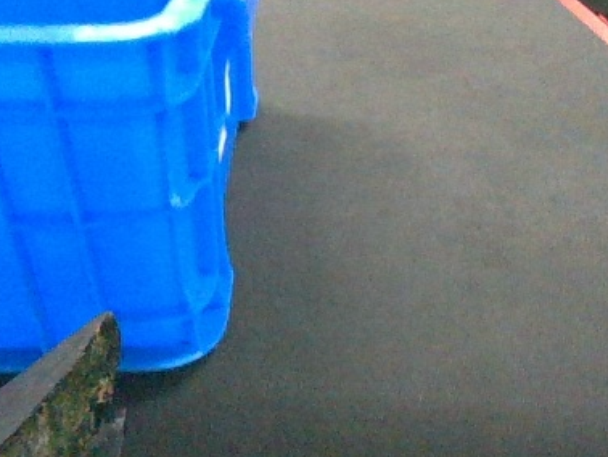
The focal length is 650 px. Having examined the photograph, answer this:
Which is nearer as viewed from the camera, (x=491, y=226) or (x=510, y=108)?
(x=491, y=226)

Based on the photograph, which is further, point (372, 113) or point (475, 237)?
point (372, 113)

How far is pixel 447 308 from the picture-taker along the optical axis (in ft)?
1.13

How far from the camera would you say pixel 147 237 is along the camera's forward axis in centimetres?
26.7

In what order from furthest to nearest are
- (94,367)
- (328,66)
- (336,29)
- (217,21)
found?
1. (336,29)
2. (328,66)
3. (217,21)
4. (94,367)

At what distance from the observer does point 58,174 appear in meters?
0.24

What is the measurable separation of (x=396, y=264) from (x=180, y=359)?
137 mm

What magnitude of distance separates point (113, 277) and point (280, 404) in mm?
94

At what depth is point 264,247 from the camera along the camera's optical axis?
0.39 metres

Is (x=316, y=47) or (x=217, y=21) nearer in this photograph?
(x=217, y=21)

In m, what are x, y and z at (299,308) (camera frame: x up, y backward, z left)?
(-0.042, -0.345, 0.002)

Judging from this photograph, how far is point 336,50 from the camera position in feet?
2.29

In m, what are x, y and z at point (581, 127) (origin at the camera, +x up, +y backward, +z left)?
(0.085, -0.530, -0.234)

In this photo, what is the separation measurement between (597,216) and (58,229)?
0.33 m

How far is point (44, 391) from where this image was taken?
3.14 inches

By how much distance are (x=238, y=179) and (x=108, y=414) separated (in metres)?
0.37

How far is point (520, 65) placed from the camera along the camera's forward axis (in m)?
0.66

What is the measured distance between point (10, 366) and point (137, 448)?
2.83 inches

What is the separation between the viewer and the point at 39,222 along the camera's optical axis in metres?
0.26

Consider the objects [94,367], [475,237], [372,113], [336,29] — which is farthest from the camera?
[336,29]

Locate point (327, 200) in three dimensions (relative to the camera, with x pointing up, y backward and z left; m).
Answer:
(0.019, -0.432, -0.016)

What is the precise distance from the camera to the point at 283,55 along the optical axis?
0.68 metres

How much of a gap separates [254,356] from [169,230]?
3.36 inches
